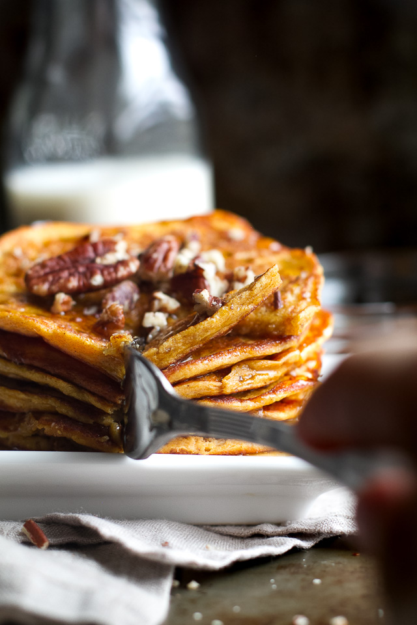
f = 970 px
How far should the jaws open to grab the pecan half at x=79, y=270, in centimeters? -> 1.6
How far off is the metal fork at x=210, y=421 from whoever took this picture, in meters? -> 0.261
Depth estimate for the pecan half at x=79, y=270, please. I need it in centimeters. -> 32.5
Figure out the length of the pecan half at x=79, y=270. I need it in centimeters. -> 3.8
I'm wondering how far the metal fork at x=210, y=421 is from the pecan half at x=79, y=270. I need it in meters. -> 0.088
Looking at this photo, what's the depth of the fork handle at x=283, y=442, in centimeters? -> 24.6
